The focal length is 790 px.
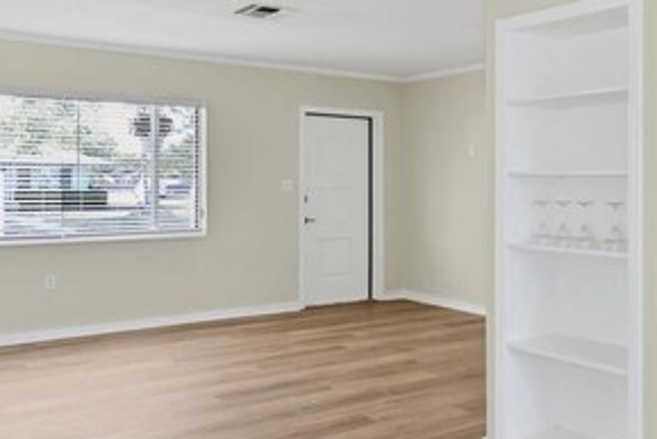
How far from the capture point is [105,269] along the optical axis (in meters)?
7.03

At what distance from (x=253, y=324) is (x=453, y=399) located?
118 inches

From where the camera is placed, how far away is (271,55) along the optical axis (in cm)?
726

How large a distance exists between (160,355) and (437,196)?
3381 mm

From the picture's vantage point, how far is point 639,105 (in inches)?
113

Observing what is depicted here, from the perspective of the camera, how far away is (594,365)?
3.14 m

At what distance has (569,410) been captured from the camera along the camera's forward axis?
3669 millimetres

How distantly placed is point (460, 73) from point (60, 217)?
12.7 ft

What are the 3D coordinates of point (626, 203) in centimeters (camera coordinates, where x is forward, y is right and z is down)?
(324, 127, -7)

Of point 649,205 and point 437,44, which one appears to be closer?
point 649,205

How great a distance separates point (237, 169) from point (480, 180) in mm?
2311

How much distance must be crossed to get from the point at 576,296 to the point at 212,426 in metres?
2.06

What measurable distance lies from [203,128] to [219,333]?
1856mm

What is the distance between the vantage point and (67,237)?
6803 mm

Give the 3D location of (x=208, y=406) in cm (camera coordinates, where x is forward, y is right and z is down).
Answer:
(477, -67, 107)

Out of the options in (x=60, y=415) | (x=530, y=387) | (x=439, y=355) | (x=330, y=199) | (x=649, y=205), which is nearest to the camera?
(x=649, y=205)

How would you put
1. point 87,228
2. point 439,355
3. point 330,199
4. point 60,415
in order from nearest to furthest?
1. point 60,415
2. point 439,355
3. point 87,228
4. point 330,199

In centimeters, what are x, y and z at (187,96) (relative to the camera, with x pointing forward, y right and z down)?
(735, -123, -111)

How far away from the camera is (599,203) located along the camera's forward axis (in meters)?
3.44

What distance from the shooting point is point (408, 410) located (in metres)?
4.51

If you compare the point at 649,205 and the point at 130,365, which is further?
the point at 130,365

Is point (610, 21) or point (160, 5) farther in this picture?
point (160, 5)

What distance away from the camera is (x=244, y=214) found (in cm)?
770
